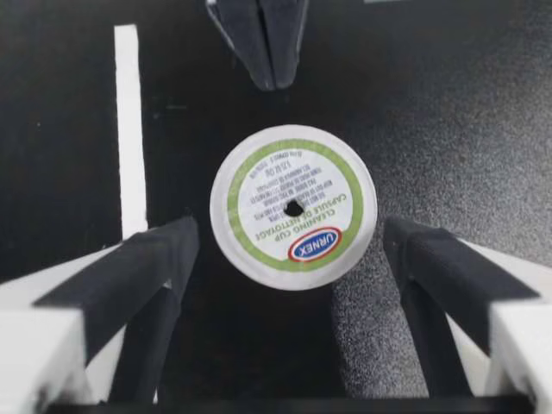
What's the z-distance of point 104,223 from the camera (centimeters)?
20.0 cm.

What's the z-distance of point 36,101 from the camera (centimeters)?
20.9 cm.

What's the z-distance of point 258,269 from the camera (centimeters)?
15.9 cm.

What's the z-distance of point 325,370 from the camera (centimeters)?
19.0 cm.

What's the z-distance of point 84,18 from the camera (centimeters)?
21.7 cm.

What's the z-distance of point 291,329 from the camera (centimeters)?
19.2 cm.

